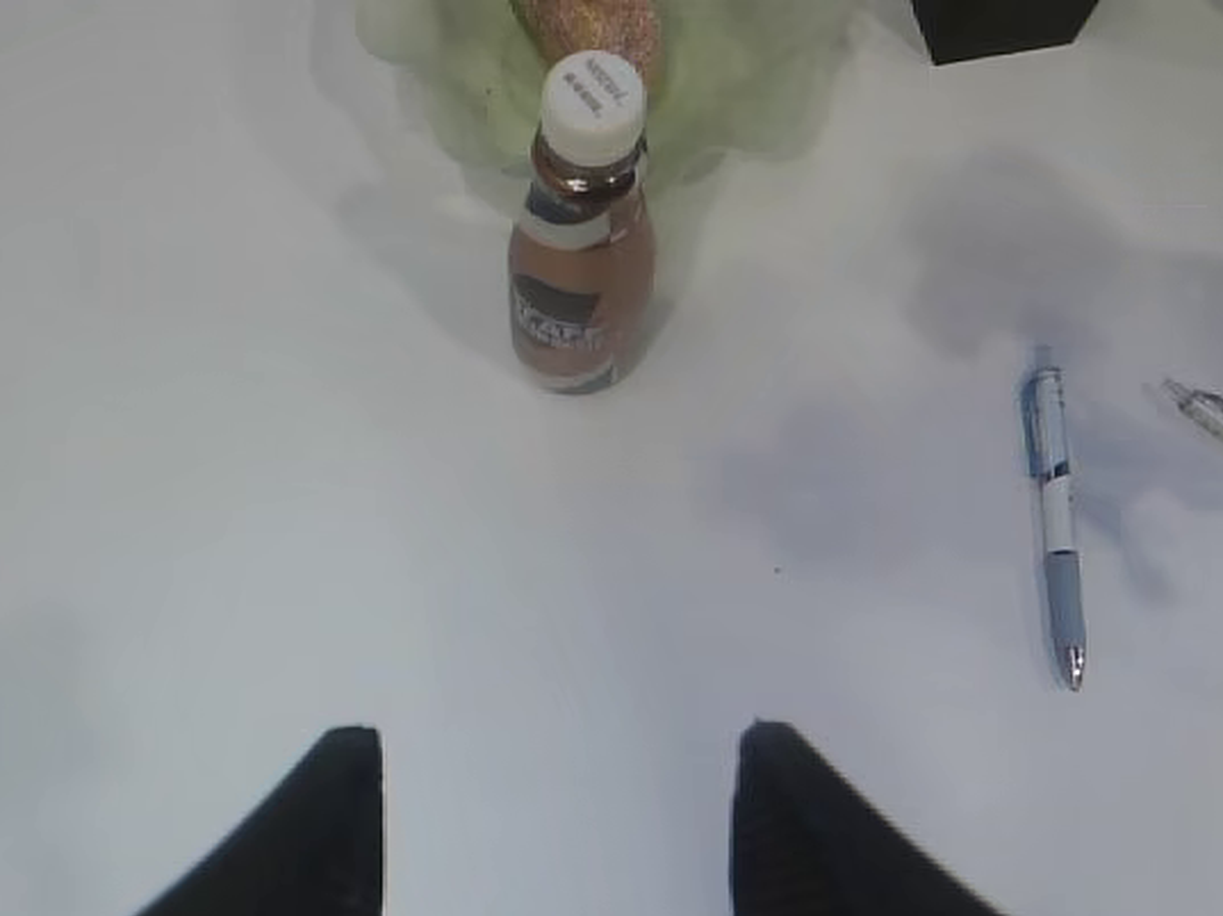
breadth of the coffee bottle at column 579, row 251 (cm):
4.6
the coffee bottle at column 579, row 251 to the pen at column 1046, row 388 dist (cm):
22.5
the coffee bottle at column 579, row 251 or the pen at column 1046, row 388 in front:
coffee bottle
